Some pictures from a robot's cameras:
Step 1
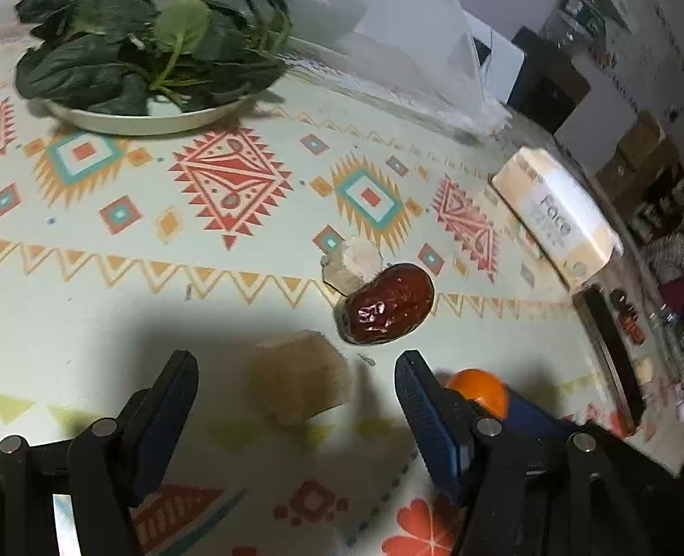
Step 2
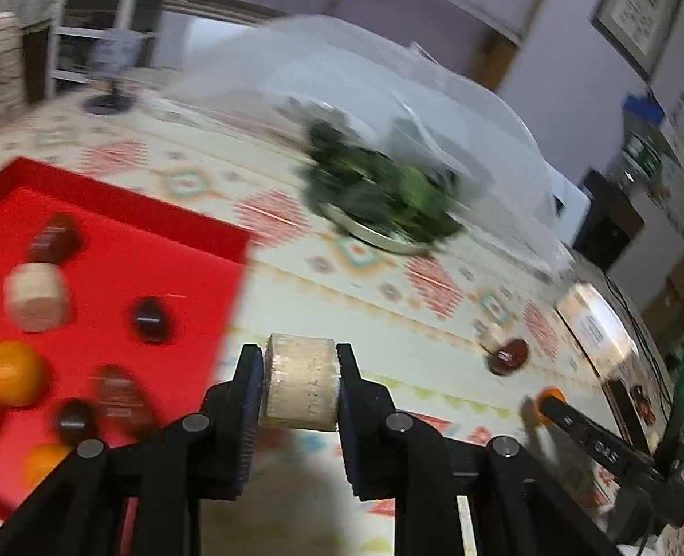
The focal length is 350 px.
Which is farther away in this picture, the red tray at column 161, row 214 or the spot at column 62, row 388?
The red tray at column 161, row 214 is deeper.
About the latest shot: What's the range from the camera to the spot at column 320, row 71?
18.8 in, roughly.
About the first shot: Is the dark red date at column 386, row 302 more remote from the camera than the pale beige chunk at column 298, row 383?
yes
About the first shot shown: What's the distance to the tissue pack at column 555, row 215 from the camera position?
It's 11.2 in away.
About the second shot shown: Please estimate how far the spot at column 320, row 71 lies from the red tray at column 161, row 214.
It's about 14.9 in.
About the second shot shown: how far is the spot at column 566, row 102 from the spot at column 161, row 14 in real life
Roughly 72.1 in.
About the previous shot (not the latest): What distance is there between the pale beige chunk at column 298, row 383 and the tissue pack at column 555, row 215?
Around 11.5 in, point to point.
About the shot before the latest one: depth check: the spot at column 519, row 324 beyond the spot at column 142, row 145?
yes
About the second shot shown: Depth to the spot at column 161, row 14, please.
The camera is 40.8 in from the spot at column 161, row 14.
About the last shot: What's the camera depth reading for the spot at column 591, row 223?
53.3 in or so.
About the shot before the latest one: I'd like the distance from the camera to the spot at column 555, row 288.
It's about 11.3 in away.
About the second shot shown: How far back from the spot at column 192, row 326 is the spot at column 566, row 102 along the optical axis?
I'd say 39.8 in.
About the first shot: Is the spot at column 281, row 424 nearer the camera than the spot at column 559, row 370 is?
yes
